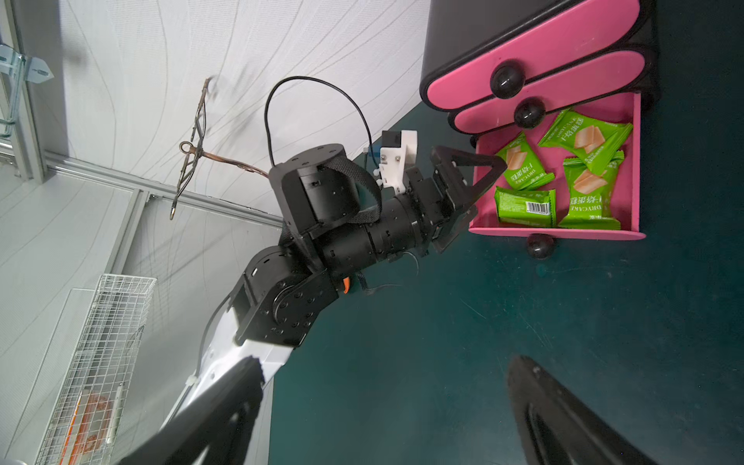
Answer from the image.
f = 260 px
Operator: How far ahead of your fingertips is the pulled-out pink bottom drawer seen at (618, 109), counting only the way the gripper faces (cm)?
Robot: ~26.0 centimetres.
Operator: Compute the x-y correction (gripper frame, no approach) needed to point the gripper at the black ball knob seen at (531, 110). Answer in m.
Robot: 0.160 metres right; 0.067 metres up.
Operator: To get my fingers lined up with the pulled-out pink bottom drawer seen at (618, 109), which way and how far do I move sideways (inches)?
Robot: 10.6 inches right.
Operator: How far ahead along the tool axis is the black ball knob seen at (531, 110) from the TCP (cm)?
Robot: ~23.9 centimetres.
